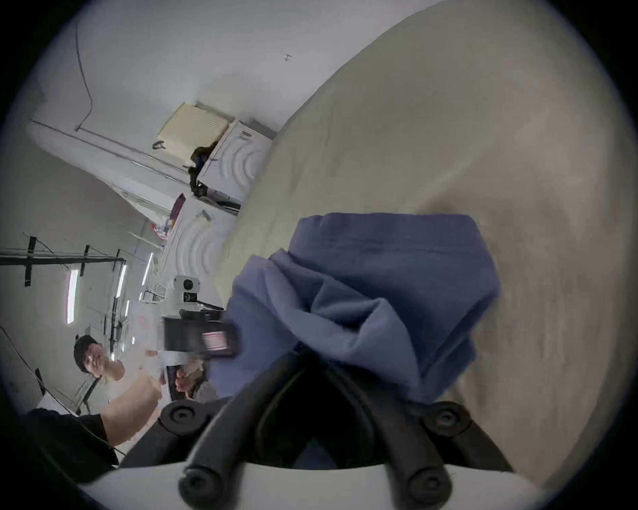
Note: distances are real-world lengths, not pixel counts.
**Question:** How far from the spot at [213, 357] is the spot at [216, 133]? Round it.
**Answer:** I get 152cm.

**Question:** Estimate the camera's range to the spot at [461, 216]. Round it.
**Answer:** 8cm.

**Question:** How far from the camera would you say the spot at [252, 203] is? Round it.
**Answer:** Somewhere near 66cm.

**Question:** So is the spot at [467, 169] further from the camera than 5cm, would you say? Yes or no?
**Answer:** yes

